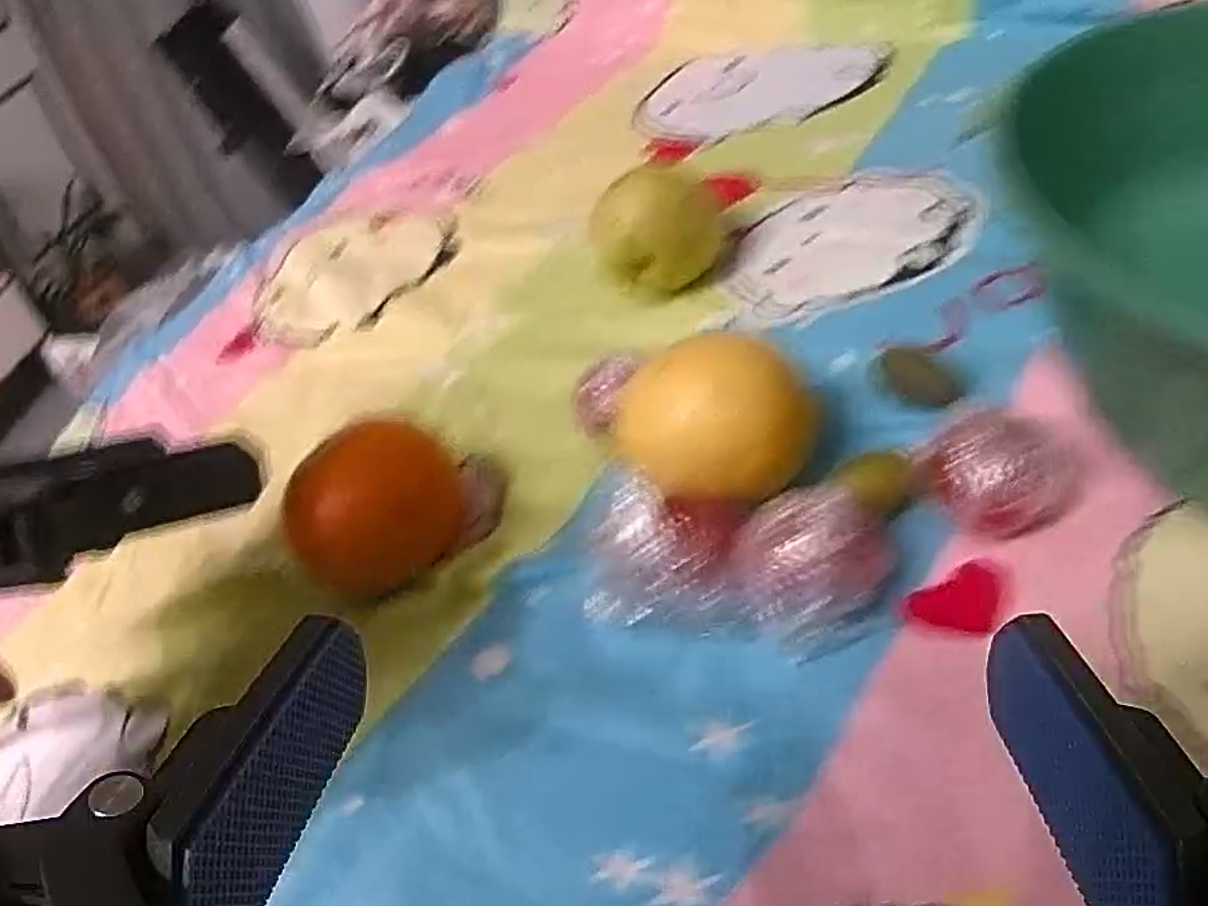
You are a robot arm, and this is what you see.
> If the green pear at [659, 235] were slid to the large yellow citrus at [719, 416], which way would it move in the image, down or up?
Down
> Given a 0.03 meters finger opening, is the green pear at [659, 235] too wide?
Yes
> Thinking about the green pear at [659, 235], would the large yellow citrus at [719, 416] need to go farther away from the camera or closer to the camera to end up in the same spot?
Farther
